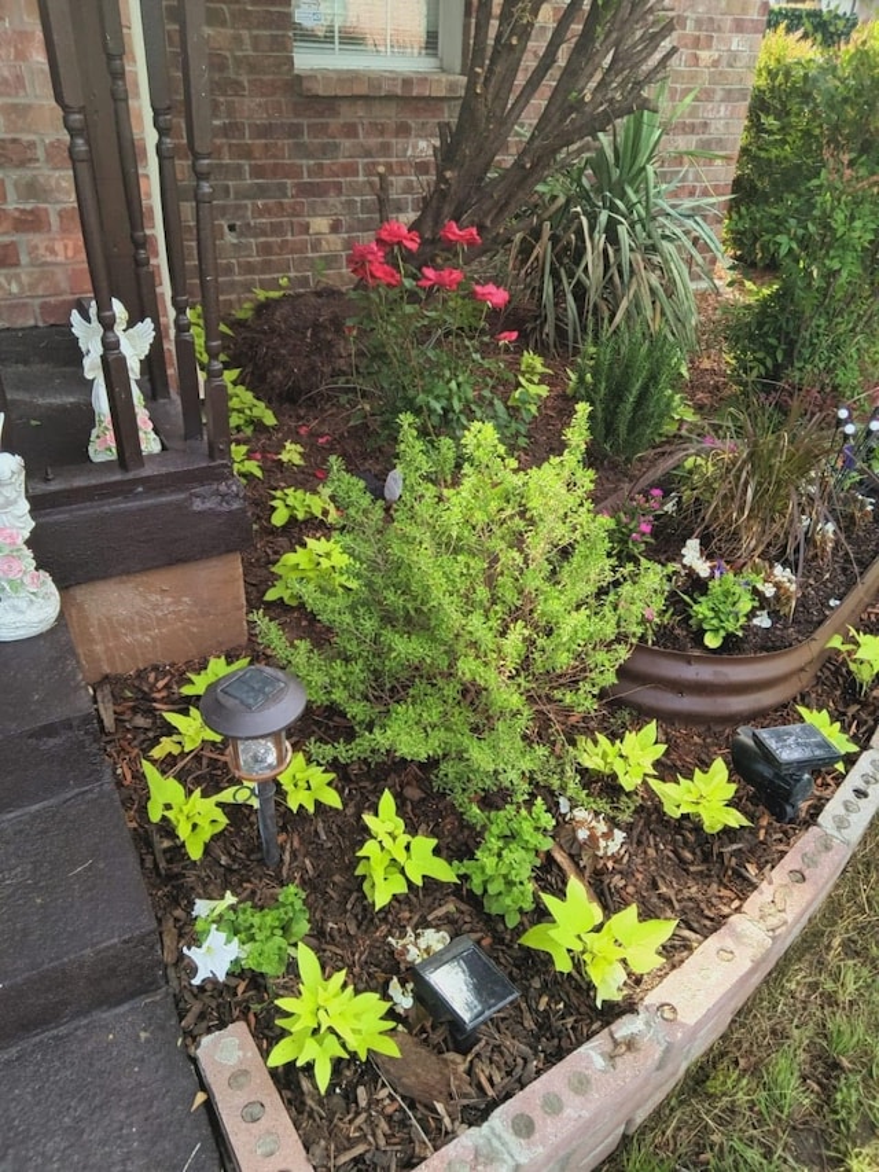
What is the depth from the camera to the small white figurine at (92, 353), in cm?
199.3
